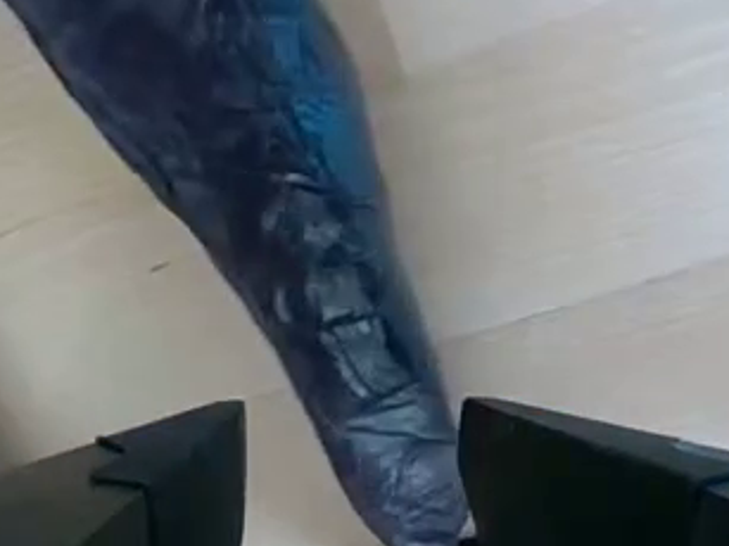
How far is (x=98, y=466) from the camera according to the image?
0.074 metres

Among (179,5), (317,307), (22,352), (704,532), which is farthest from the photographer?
(22,352)

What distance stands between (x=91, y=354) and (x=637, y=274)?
0.106m

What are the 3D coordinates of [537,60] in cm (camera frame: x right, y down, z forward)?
(2.7, -3.3, 12.7)

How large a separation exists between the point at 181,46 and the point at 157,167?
1.9 cm

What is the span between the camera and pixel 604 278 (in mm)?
142

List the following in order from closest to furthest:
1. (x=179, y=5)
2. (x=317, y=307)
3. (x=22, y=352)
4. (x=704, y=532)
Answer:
(x=704, y=532) < (x=179, y=5) < (x=317, y=307) < (x=22, y=352)

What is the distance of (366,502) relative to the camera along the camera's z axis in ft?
0.487

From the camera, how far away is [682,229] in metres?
0.138

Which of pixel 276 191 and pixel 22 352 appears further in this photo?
pixel 22 352

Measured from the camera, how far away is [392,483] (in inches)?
5.78

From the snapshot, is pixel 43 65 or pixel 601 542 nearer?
pixel 601 542

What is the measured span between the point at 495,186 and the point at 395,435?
4.8 cm

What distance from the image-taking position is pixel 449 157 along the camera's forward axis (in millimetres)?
134

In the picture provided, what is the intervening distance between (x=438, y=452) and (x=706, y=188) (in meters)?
0.065

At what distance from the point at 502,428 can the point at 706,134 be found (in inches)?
2.53

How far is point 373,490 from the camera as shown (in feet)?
0.482

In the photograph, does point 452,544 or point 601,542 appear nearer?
point 601,542

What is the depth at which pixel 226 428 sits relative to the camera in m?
0.094

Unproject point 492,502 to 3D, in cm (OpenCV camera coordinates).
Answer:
(1.6, 3.0, 10.2)

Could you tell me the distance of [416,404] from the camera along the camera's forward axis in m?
0.142

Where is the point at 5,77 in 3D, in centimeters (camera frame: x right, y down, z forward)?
(-6.3, -3.5, 13.0)

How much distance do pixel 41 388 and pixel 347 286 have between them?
75 mm
